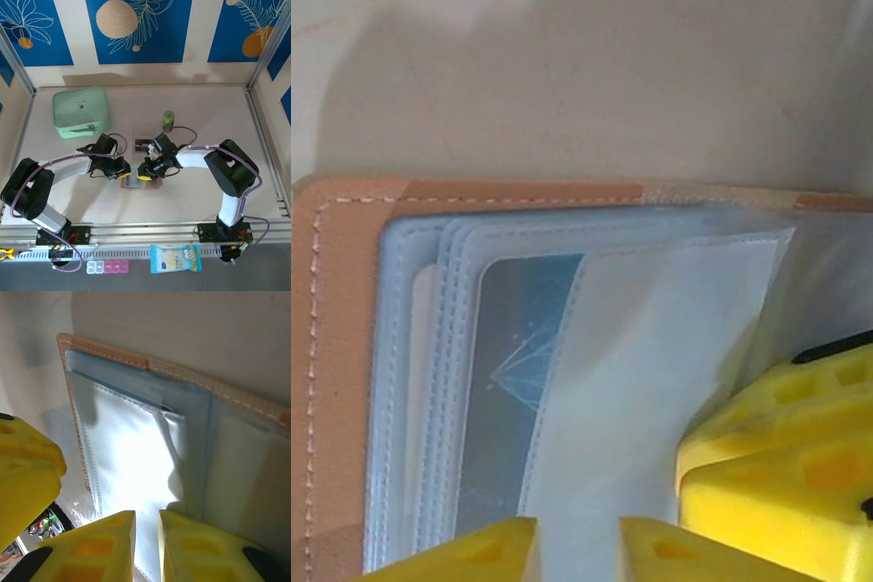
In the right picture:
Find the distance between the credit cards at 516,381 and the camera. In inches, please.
Close to 4 in.
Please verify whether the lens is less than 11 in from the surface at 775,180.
Yep.
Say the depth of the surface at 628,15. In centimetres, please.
Approximately 10 cm.
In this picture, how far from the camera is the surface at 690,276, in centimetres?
12 cm from the camera.
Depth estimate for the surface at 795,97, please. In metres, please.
About 0.13 m from the camera.
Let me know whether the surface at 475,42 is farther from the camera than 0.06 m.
Yep.
